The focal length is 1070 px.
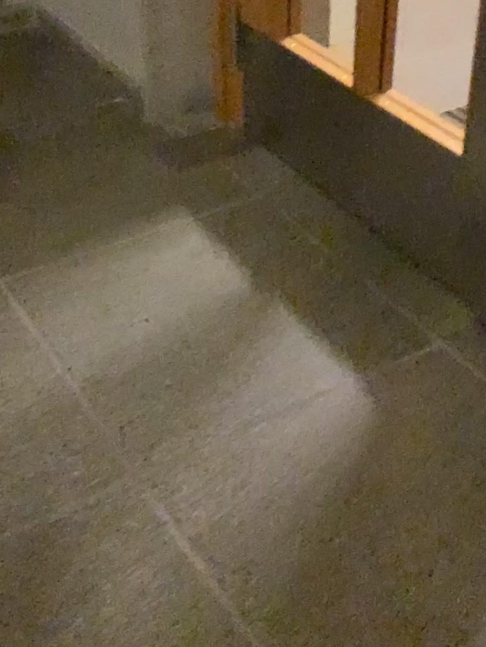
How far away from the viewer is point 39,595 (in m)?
1.67

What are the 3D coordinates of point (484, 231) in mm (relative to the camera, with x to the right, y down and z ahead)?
(471, -181, 2071)

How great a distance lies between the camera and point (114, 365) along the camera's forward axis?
210 cm

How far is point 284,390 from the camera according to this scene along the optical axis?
6.68ft

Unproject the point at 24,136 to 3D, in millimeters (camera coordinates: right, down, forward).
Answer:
(-592, -508, 2873)

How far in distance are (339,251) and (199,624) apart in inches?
40.5

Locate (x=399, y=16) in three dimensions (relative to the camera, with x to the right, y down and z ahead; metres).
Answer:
(0.54, -1.06, 3.63)

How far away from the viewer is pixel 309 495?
182 cm

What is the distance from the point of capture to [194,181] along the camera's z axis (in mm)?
2678

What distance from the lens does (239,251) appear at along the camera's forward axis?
2.41m

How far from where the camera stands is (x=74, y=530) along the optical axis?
1774 mm

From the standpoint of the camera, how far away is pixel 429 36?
11.5ft

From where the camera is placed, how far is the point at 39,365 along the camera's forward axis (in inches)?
82.8
